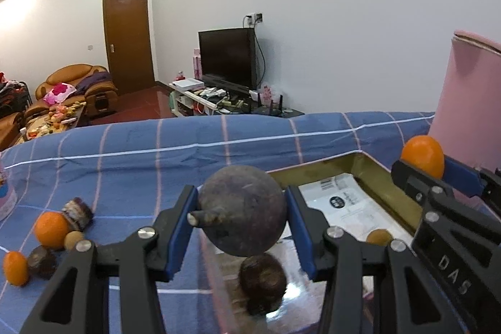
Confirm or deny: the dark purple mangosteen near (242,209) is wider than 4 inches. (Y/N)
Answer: N
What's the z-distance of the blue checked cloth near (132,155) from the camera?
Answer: approx. 10.5 inches
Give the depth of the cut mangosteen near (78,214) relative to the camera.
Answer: approx. 7.2 inches
